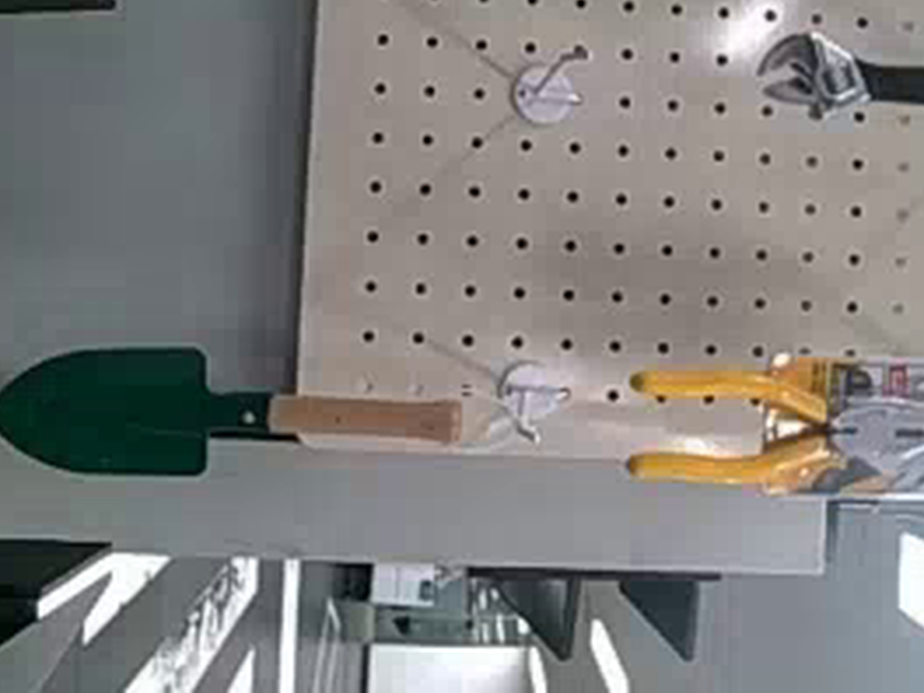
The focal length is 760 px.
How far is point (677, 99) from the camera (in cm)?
45.3
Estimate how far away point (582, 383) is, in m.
0.448
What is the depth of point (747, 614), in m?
2.250
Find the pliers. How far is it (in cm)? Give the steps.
Position in the image: (876, 446)
Opposite edges: (798, 362), (798, 491)
Apparent size = 491 - 362 = 129 px
Real size ≈ 6.5 cm
Depth = focal length * real size / apparent size = 760 * 6.5 / 129 = 38.3 cm
